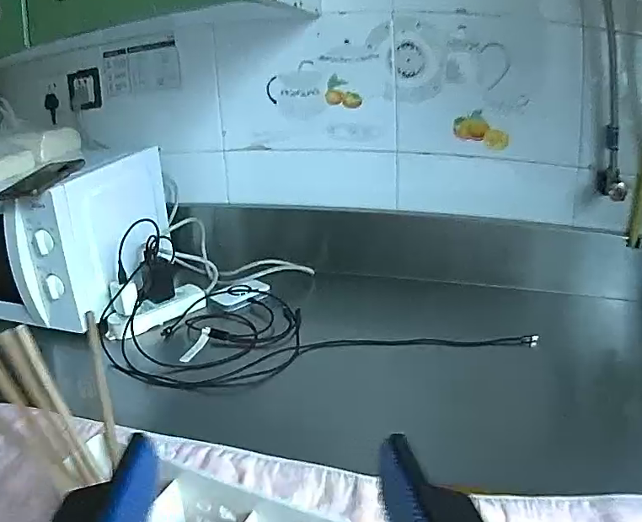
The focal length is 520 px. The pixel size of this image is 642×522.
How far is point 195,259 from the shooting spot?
84.8 cm

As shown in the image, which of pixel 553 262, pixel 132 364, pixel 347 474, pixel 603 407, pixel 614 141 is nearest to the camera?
pixel 347 474

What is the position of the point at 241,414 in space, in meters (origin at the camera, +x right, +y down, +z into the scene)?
(-0.094, 0.183, 0.596)

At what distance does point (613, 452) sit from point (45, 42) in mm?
921

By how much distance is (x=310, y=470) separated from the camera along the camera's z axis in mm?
486

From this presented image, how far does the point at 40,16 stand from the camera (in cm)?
61.5

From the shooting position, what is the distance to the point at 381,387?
64.4 centimetres

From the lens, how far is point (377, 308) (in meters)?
0.845

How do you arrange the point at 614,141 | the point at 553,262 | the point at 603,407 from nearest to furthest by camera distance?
the point at 603,407, the point at 614,141, the point at 553,262

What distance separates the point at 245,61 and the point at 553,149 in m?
0.570

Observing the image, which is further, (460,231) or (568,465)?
(460,231)

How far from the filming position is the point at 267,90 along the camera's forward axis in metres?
0.915

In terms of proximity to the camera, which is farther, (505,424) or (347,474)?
(505,424)

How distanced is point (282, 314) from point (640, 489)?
0.586 meters

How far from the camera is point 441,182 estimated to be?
0.907m

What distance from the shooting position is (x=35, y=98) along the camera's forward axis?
1.018 m

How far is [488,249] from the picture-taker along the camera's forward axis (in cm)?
90.8

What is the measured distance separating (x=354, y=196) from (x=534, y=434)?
552 mm

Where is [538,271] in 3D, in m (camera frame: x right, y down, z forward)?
(0.400, 0.013, 0.894)

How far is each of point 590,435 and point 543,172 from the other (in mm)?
483

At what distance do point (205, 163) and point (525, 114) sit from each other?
60.6cm

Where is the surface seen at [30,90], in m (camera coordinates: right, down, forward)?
(-0.650, -0.411, 1.014)
